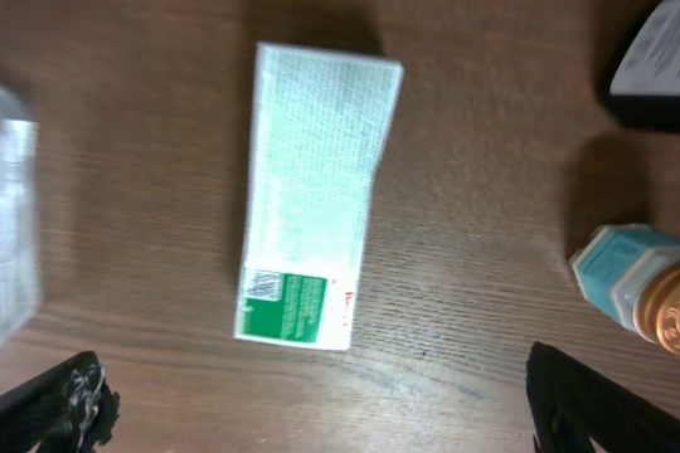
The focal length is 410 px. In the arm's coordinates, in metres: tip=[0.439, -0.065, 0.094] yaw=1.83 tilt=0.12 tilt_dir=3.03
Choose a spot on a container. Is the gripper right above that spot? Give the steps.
Container: pixel (639, 268)
Where the gripper would land: (291, 256)
Error right in the picture ≈ 0.141 m
Error up in the picture ≈ -0.005 m
Picture right, in the arm's axes = (cos(yaw), sin(yaw)) = (cos(1.83), sin(1.83)) = (-0.256, 0.967)
Picture up, in the arm's axes = (-sin(yaw), cos(yaw)) = (-0.967, -0.256)
Move = error right × picture right + error up × picture up = 0.141 × (-0.256, 0.967) + (-0.005) × (-0.967, -0.256) = (-0.031, 0.138) m
New position = tip + move = (0.439, -0.065) + (-0.031, 0.138) = (0.408, 0.073) m
Length of the move = √((-0.031)² + 0.138²) = 0.141 m
Lined up (within 0.02 m)? 0.141 ≥ 0.02, so no
